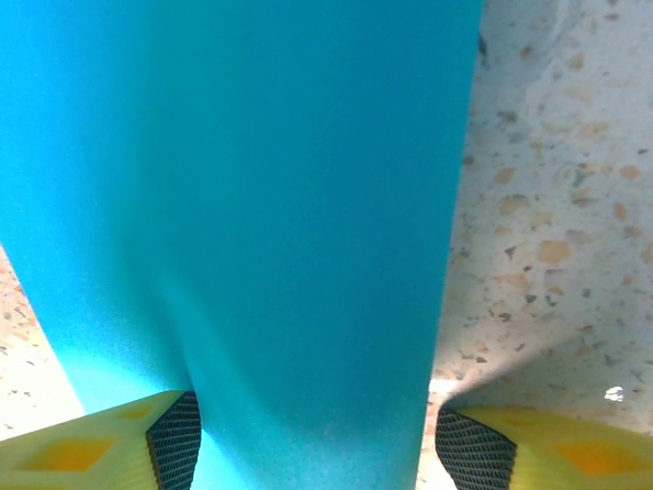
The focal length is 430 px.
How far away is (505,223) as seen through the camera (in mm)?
63

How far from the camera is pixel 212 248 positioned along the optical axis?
0.074 m

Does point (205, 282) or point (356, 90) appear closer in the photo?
point (356, 90)

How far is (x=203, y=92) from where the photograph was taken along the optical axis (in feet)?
0.199

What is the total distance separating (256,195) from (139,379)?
0.057 meters

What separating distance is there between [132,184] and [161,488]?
0.171 ft

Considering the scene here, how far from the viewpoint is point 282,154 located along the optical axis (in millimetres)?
63

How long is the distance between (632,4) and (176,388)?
10.0 centimetres

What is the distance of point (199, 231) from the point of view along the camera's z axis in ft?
0.237

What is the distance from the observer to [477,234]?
65 millimetres

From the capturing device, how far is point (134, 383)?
97mm

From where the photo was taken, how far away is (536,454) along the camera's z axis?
0.203ft

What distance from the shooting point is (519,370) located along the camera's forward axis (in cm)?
7.7

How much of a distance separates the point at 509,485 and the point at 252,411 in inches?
2.01

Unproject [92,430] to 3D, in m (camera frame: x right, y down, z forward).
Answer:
(-0.039, 0.031, 0.070)

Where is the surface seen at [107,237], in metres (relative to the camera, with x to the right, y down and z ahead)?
(-0.040, -0.001, 0.077)

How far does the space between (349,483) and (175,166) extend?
79mm

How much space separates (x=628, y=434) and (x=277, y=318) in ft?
0.198

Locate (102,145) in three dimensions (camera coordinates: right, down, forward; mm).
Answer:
(-36, -16, 68)
